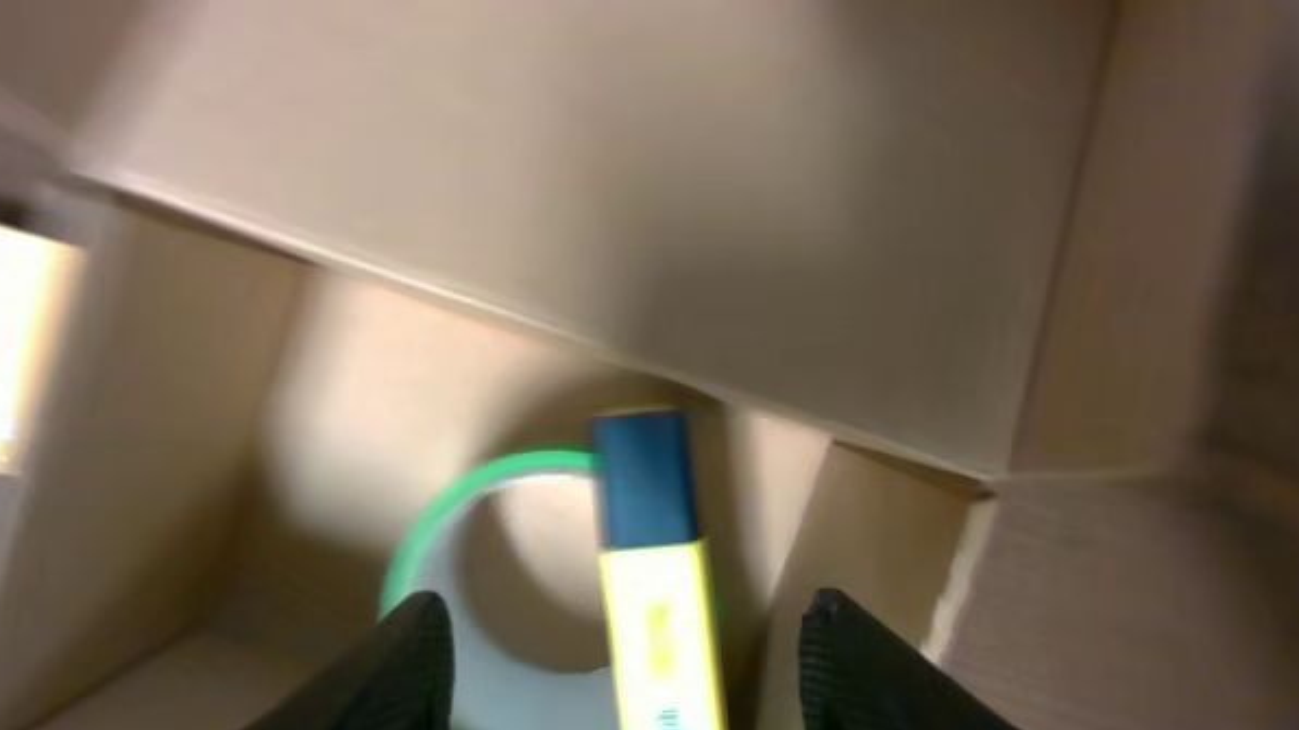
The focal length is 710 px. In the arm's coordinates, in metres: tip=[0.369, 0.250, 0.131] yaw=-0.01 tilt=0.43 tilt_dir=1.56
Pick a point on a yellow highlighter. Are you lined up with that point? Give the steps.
Yellow highlighter: pixel (654, 567)
Going straight down, the gripper lands at: (623, 536)
Error right in the picture ≈ 0.008 m
Error up in the picture ≈ -0.007 m
Picture right, in the arm's axes = (cos(yaw), sin(yaw)) = (cos(-0.01), sin(-0.01)) = (1.000, -0.010)
Picture up, in the arm's axes = (-sin(yaw), cos(yaw)) = (0.010, 1.000)
Move = error right × picture right + error up × picture up = 0.008 × (1.000, -0.010) + (-0.007) × (0.010, 1.000) = (0.008, -0.007) m
Goal = tip + move = (0.369, 0.250) + (0.008, -0.007) = (0.377, 0.243) m
Distance to move = √(0.008² + (-0.007)²) = 0.011 m
Lined up (within 0.02 m)? 0.011 < 0.02, so yes
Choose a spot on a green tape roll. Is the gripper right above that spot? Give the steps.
Green tape roll: pixel (532, 720)
Going straight down, the gripper lands at: (623, 536)
Error right in the picture ≈ -0.027 m
Error up in the picture ≈ -0.065 m
Picture right, in the arm's axes = (cos(yaw), sin(yaw)) = (cos(-0.01), sin(-0.01)) = (1.000, -0.010)
Picture up, in the arm's axes = (-sin(yaw), cos(yaw)) = (0.010, 1.000)
Move = error right × picture right + error up × picture up = -0.027 × (1.000, -0.010) + (-0.065) × (0.010, 1.000) = (-0.028, -0.065) m
Goal = tip + move = (0.369, 0.250) + (-0.028, -0.065) = (0.341, 0.185) m
Distance to move = √((-0.028)² + (-0.065)²) = 0.071 m
Lined up (within 0.02 m)? 0.071 ≥ 0.02, so no
